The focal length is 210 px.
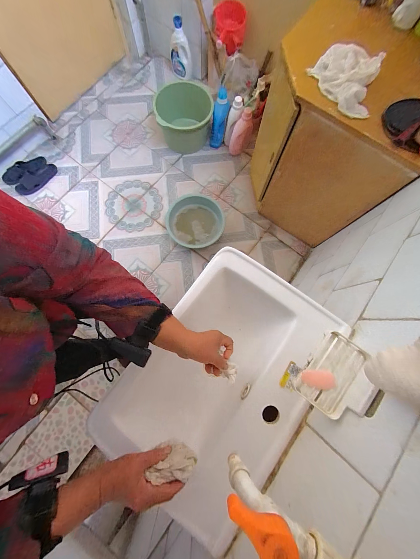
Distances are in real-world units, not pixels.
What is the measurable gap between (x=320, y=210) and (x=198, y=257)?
2.343 feet

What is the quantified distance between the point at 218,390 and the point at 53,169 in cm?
177.2

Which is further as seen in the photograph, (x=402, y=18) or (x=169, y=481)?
(x=402, y=18)

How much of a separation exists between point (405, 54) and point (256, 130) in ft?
2.305

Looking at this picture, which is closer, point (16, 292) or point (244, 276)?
point (16, 292)

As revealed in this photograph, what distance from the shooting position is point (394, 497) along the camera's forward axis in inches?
9.06

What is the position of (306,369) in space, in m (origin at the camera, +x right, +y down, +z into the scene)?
(0.166, 0.155, 0.360)

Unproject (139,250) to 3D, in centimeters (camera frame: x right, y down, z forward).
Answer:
(-45.1, -18.2, 133.2)

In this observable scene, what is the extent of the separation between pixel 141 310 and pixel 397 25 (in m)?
1.314

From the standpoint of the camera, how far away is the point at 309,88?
0.774 m

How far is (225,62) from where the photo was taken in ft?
4.464

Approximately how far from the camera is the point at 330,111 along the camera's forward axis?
2.256 ft

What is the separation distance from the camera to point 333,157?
800 millimetres

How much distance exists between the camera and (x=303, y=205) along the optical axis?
1104 mm

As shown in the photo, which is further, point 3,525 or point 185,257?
point 185,257

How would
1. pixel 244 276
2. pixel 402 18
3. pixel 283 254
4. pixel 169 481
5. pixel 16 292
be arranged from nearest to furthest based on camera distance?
pixel 16 292 → pixel 169 481 → pixel 244 276 → pixel 402 18 → pixel 283 254

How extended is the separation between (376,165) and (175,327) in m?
0.846

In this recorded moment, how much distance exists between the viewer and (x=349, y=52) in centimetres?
66.1

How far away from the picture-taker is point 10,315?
0.206 meters

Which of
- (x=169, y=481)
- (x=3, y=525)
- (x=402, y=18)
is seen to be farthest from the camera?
(x=402, y=18)

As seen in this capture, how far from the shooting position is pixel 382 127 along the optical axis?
0.664 metres

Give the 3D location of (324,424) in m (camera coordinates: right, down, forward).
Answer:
(0.200, 0.254, 0.365)

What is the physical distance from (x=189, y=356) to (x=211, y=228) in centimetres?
103.2
